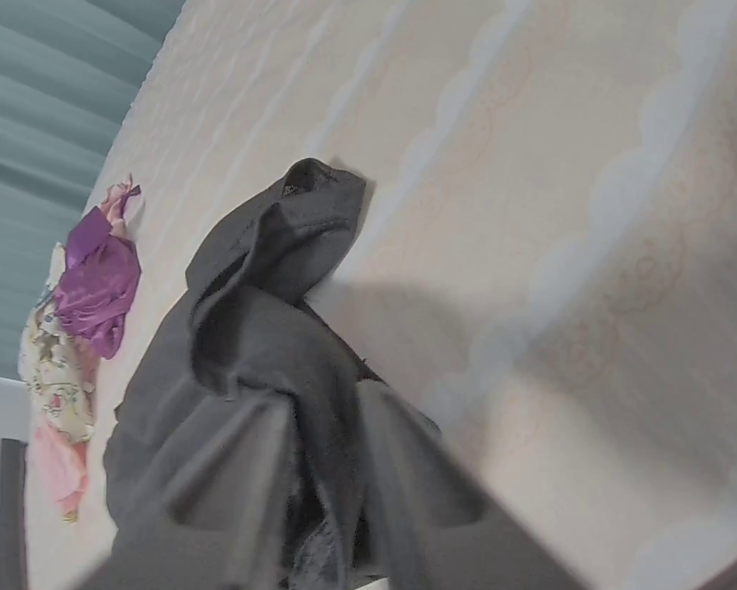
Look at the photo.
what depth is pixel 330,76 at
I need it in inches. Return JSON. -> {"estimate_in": 8.0}
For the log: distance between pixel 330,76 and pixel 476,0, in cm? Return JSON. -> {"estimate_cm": 10.3}
